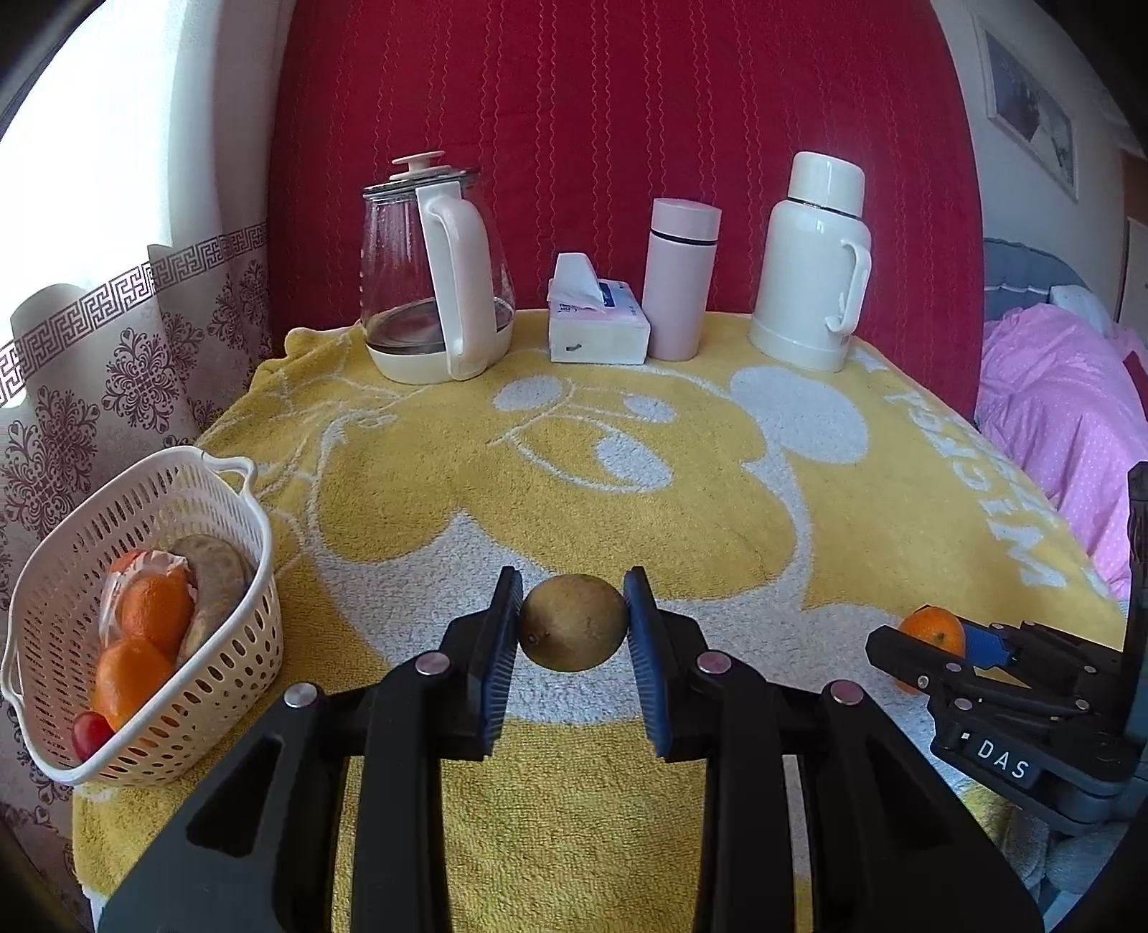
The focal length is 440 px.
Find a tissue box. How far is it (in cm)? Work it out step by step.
Pixel: (596, 324)
Endpoints: (548, 307), (642, 310)
Span in pixels = √((642 - 548)² + (310 - 307)²) = 94 px
Real span ≈ 8.9 cm
Depth = focal length × real span / span in pixels = 440 × 8.9 / 94 = 41.7 cm
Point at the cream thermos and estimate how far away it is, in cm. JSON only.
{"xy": [815, 259], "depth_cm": 36.6}
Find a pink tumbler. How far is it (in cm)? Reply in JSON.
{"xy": [679, 280], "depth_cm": 37.4}
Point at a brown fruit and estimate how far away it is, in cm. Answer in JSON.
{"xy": [216, 568], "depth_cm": 14.5}
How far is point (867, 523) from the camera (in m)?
0.242
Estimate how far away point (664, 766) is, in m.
0.140
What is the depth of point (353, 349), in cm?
40.6
